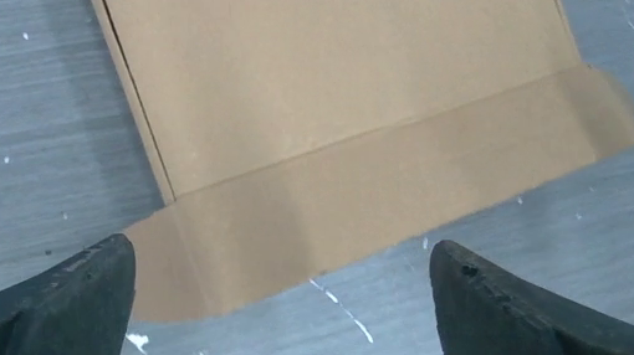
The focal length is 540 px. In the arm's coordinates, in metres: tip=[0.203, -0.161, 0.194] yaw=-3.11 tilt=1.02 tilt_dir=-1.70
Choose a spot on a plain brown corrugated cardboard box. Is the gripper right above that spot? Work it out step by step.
Plain brown corrugated cardboard box: at (364, 91)
Going straight down, the gripper lands at: (227, 250)
Gap right in the picture ~ 0.074 m
Gap up in the picture ~ 0.085 m
Picture right, in the arm's axes = (cos(yaw), sin(yaw)) = (cos(-3.11), sin(-3.11)) = (-1.000, -0.032)
Picture up, in the arm's axes = (-sin(yaw), cos(yaw)) = (0.032, -1.000)
Move = gap right * picture right + gap up * picture up = 0.074 * (-1.000, -0.032) + 0.085 * (0.032, -1.000) = (-0.071, -0.087) m
New position = tip + move = (0.203, -0.161) + (-0.071, -0.087) = (0.132, -0.248) m
Length of the move = sqrt((-0.071)**2 + (-0.087)**2) = 0.112 m
Lined up (within 0.02 m)? 0.112 >= 0.02, so no
